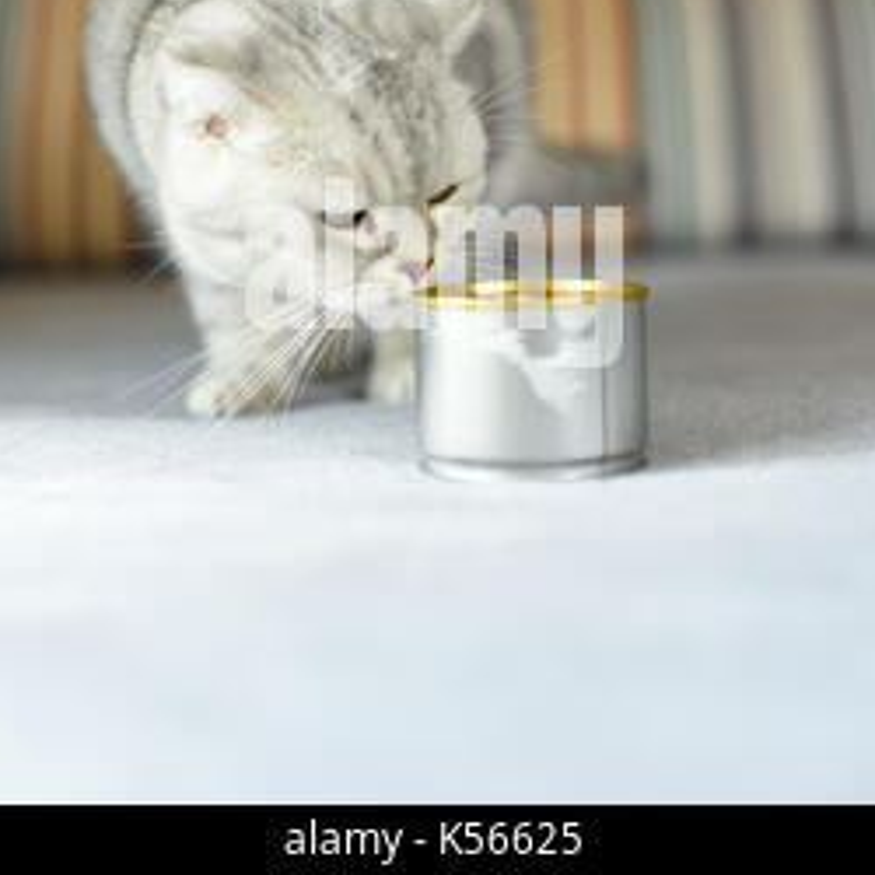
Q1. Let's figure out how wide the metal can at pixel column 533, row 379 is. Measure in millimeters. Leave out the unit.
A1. 80

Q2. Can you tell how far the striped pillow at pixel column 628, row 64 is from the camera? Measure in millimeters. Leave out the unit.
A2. 1471

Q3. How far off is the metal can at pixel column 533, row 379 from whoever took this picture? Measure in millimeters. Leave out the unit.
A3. 929

